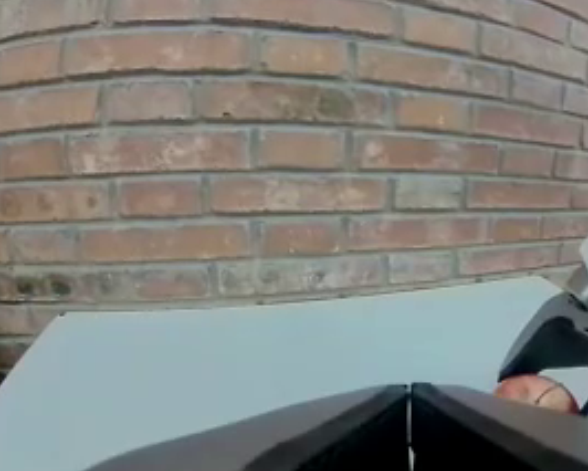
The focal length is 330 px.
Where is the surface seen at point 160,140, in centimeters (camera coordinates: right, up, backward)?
(-17.0, 11.5, -42.3)

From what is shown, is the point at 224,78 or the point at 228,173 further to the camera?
the point at 228,173

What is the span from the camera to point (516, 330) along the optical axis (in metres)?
0.39

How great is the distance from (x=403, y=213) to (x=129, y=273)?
39.5 cm

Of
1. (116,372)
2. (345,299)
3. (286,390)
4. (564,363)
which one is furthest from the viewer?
(345,299)

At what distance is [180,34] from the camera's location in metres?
0.38

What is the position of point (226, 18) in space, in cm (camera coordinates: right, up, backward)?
(-9.5, 25.7, -37.8)

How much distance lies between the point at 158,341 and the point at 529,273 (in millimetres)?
616

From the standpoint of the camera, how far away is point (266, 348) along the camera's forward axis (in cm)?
40.3

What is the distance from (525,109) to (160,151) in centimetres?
53.2

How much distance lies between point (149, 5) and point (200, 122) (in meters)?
0.16

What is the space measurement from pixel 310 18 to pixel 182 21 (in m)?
0.15

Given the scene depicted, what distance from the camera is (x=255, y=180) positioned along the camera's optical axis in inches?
17.48

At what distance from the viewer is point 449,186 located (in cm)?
45.7

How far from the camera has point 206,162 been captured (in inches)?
17.10

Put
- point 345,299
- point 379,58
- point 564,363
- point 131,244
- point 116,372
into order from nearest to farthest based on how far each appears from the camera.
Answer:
point 564,363
point 116,372
point 379,58
point 131,244
point 345,299

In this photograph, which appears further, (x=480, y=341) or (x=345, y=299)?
(x=345, y=299)

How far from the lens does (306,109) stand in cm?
41.8

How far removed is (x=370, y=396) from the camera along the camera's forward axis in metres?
0.10

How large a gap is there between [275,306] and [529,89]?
0.52 m

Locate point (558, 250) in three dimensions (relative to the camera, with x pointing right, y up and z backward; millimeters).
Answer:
(500, -32, -506)

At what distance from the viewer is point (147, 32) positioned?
14.94 inches
